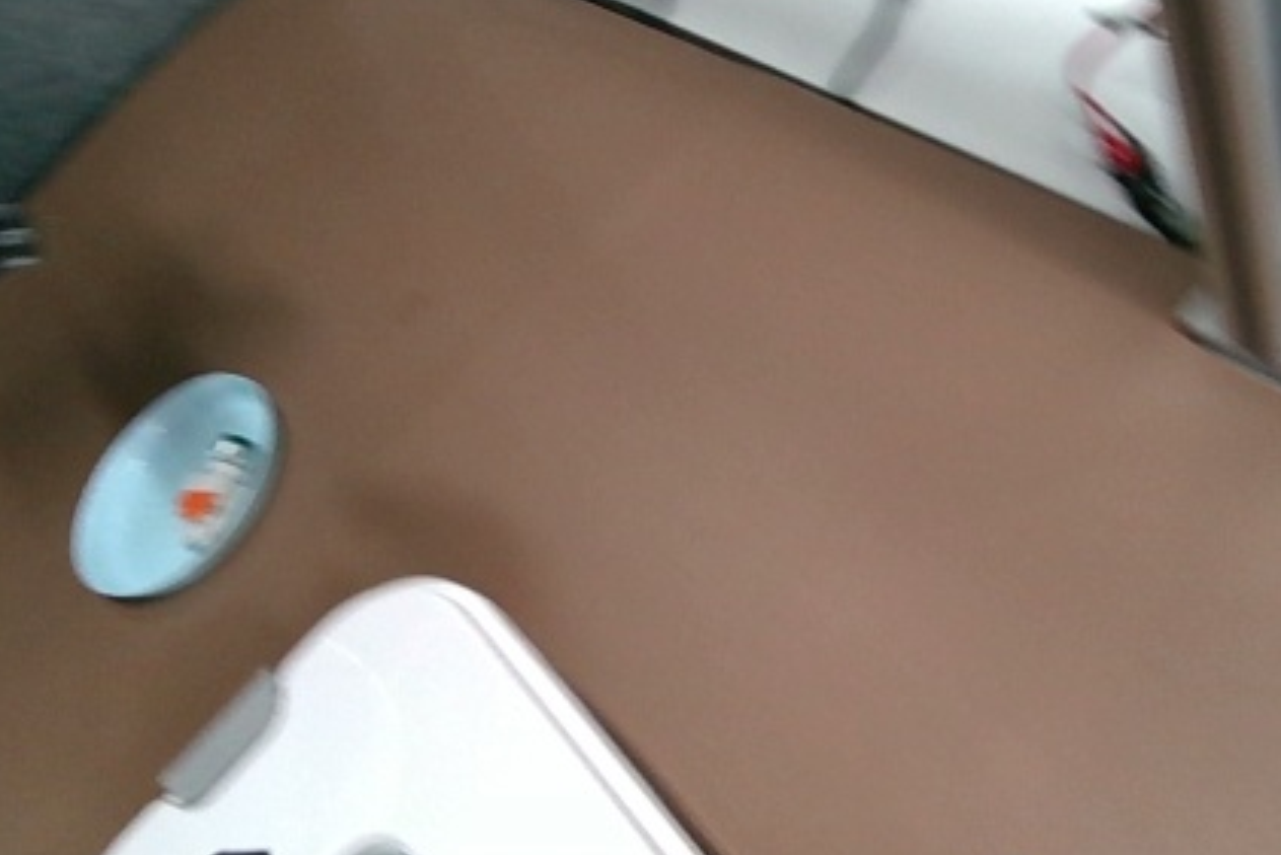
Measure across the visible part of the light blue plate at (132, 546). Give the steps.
True span ≈ 18.8 cm
Edges: (83, 582), (266, 399)
Apparent span = √((266 − 83)² + (582 − 399)²) = 259 px
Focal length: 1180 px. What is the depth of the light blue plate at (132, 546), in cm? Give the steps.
Distance from the camera = focal length × true span / apparent span = 1180 × 18.8 / 259 = 85.7 cm
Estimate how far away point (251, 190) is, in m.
1.074
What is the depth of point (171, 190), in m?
1.150
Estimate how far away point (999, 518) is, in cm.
56.3
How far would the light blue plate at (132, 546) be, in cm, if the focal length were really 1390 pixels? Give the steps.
Distance from the camera = focal length × true span / apparent span = 1390 × 18.8 / 259 = 100.9 cm
